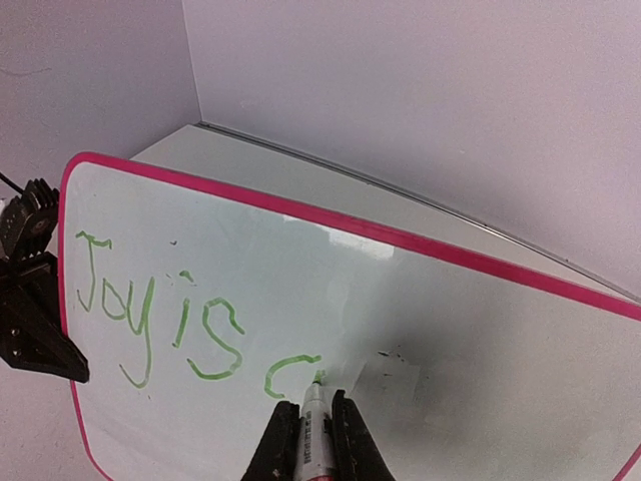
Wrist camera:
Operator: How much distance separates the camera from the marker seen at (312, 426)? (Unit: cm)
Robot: 8.0 centimetres
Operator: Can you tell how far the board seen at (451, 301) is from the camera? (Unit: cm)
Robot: 12.1 centimetres
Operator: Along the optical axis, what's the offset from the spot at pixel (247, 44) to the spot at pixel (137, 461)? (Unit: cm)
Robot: -38.7 centimetres
